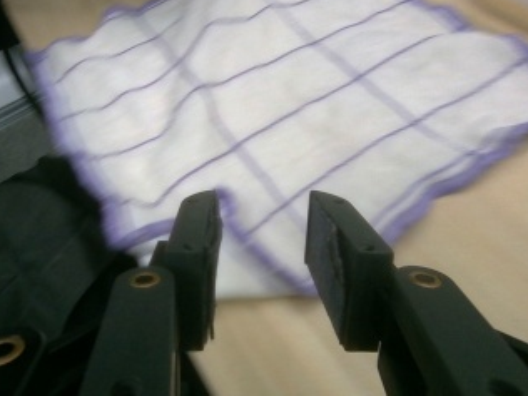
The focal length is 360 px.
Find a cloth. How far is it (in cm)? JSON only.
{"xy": [261, 97], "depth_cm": 22.2}
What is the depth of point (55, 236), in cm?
29.4
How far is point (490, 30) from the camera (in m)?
0.23
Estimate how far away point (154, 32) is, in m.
0.27
